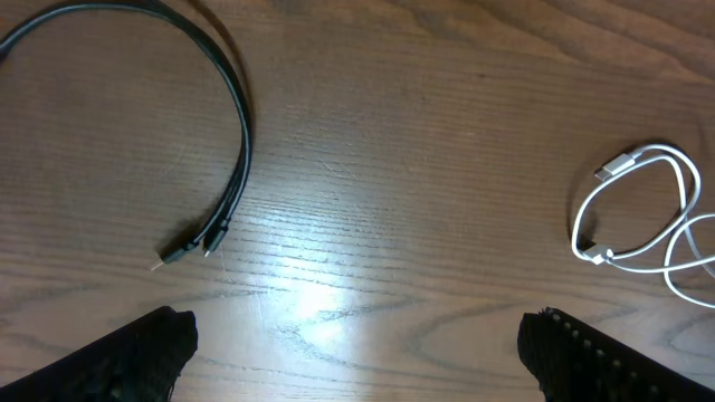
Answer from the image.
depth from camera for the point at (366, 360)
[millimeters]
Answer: 292 millimeters.
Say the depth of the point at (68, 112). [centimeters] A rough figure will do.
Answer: Roughly 20 centimeters from the viewpoint.
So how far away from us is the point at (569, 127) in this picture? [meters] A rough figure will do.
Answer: Approximately 0.24 meters.
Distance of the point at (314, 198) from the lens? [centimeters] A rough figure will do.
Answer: Its depth is about 24 centimeters.
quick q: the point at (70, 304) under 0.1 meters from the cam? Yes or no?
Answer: No
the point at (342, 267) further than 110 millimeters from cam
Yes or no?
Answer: Yes
